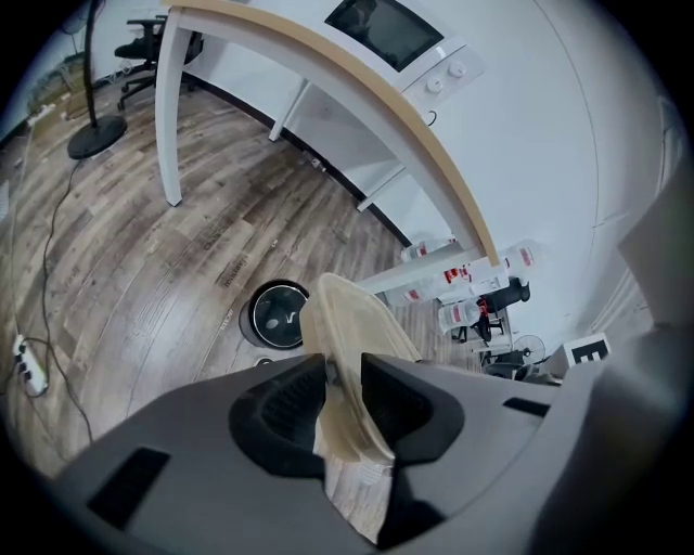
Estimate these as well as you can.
**More than 1 m between the camera and point <407, 214>?
(A) No (B) Yes**
B

**Depth check: which is nearer the camera, point <401, 204> or point <297, 204>?
(A) point <401, 204> (B) point <297, 204>**
B

**So how far away from us is point <194, 259> in this picture?
(A) 0.11 m (B) 0.33 m (C) 0.57 m (D) 0.19 m**
C

**Where along the depth axis is point <492, 223>, counting from the camera?
(A) 1.87 m (B) 2.72 m (C) 1.29 m (D) 3.95 m**
C

